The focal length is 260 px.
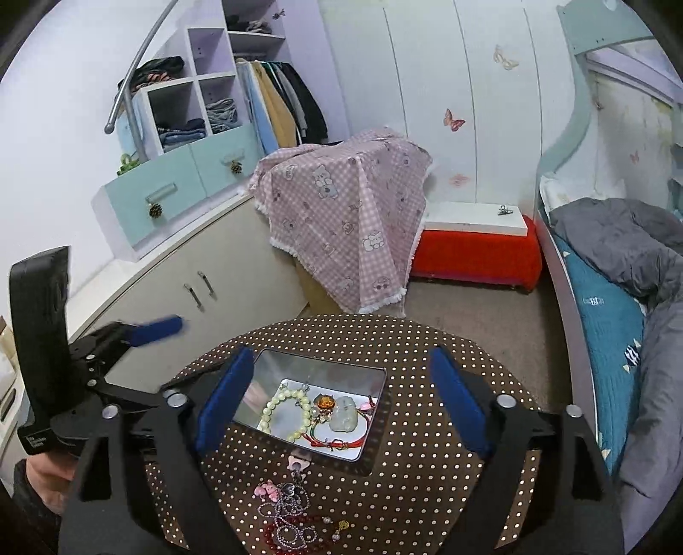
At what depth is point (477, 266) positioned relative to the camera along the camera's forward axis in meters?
1.24

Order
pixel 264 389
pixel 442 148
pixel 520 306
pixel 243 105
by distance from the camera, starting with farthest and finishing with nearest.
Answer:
pixel 442 148, pixel 520 306, pixel 243 105, pixel 264 389

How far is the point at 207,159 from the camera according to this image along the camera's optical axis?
2.843 ft

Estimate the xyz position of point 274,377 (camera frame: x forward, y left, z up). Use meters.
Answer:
(0.298, 0.080, -0.120)

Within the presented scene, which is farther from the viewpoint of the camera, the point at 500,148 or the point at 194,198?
the point at 500,148

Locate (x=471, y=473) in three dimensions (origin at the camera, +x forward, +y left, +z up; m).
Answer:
(0.175, -0.124, -0.184)

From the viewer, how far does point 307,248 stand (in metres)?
1.12

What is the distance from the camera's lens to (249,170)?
1.06m

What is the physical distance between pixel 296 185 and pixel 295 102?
579 mm

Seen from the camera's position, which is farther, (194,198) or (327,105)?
(327,105)

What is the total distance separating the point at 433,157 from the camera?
52.33 inches

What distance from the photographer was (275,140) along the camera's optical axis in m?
1.07

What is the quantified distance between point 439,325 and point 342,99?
133.1 centimetres

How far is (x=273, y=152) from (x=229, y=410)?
4.009ft

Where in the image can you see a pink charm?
(298,463)

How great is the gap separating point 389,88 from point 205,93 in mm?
960

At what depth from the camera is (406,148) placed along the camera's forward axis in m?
1.11

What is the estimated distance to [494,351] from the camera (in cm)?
100.0
